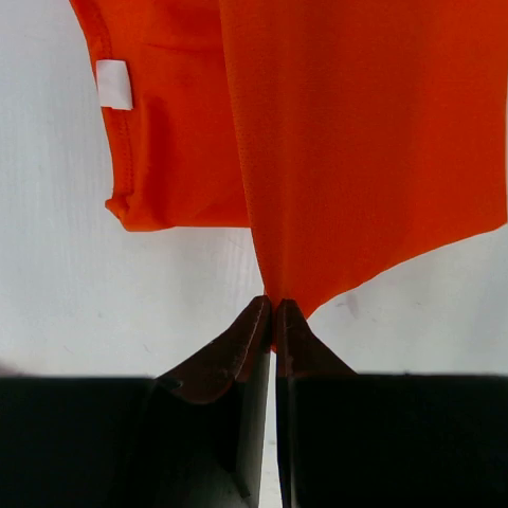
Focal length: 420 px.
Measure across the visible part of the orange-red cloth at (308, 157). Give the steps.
Physical size ≈ 22.9 cm
Opposite edges: (113, 157), (504, 157)
Size in pixels = 504 - 113 = 391 px
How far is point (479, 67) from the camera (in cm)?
22.5
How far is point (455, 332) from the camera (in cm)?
28.8
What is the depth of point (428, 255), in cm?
27.0
